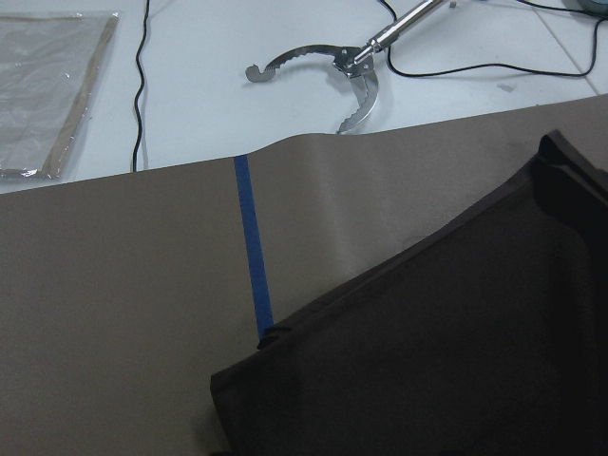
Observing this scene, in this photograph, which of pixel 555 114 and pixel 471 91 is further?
pixel 471 91

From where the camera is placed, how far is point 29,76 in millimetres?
533

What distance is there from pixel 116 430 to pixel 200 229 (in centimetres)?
13.2

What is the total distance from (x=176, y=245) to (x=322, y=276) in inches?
4.00

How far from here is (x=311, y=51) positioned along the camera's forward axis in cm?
52.6

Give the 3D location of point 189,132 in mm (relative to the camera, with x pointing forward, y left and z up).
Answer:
(494, 128, 110)

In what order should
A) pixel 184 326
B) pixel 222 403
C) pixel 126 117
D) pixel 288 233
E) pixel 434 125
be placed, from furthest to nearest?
pixel 126 117
pixel 434 125
pixel 288 233
pixel 184 326
pixel 222 403

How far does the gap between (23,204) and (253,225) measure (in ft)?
0.56

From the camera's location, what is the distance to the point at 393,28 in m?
0.52

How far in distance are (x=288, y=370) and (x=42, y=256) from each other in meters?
0.19

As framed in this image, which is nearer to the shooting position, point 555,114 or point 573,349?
point 573,349

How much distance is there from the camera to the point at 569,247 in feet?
0.91

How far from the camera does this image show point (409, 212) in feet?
1.01

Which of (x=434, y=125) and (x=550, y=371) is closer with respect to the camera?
(x=550, y=371)

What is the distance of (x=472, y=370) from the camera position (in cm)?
24.8

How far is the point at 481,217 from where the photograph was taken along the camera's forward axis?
0.951ft

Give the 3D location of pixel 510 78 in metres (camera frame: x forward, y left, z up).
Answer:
(0.528, -0.247, 0.182)

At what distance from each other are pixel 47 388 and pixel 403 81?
1.535 ft

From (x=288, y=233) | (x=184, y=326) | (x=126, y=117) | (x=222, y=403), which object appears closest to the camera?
(x=222, y=403)

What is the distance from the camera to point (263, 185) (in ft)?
1.06

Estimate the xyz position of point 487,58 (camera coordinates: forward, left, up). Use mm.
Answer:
(545, -226, 213)

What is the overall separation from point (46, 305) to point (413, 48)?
0.49 meters

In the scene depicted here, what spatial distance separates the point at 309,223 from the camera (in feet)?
1.00
